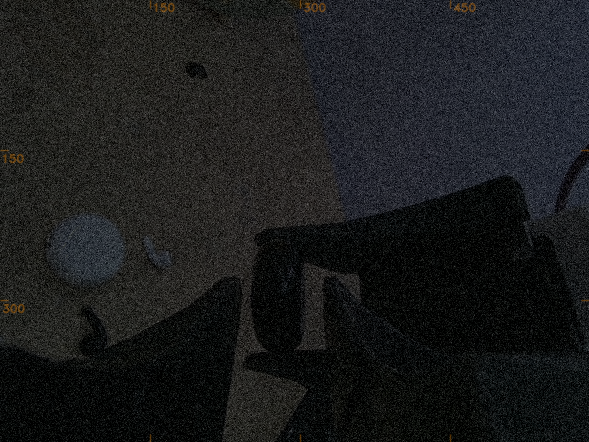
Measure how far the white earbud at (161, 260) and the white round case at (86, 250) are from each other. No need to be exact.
The distance is about 7 centimeters.
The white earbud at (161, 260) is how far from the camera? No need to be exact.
Maybe 30 centimeters.
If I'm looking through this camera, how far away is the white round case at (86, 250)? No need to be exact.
Depth: 23 centimeters.
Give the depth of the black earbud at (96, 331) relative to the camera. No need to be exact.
It's 24 centimeters away.
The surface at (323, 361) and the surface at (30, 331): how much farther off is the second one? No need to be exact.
Close to 7 centimeters.
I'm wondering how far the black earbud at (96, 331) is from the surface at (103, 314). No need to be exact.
Roughly 2 centimeters.
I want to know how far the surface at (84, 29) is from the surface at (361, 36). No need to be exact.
About 55 centimeters, straight-line.
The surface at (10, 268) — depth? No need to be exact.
Maybe 21 centimeters.
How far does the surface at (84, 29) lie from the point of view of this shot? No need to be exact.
About 28 centimeters.
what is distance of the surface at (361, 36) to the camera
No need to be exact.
About 70 centimeters from the camera.
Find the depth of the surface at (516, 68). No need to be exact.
61 centimeters.
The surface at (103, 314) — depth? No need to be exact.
The surface at (103, 314) sits about 25 centimeters away.
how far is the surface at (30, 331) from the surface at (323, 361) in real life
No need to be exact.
Somewhere around 18 centimeters.
